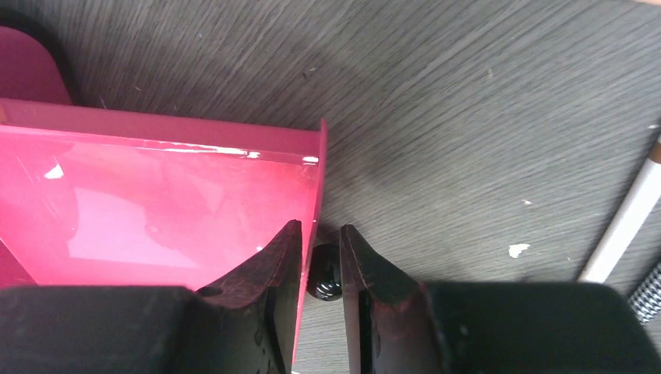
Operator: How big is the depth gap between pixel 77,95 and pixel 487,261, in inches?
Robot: 1.9 inches
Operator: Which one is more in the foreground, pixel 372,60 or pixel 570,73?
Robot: pixel 570,73
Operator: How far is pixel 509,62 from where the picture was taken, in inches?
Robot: 4.3 inches
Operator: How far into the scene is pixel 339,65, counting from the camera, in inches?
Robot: 5.2 inches
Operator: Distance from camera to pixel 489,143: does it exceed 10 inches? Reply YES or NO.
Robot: NO
